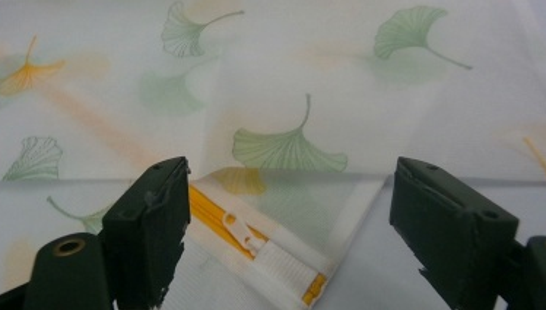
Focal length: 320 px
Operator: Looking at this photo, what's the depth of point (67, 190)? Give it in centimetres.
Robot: 16.1
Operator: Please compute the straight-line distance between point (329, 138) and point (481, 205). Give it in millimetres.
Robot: 102
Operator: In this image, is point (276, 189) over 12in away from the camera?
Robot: no
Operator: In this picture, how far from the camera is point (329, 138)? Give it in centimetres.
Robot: 17.0
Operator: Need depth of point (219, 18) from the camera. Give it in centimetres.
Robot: 23.9
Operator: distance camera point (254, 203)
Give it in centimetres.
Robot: 15.0
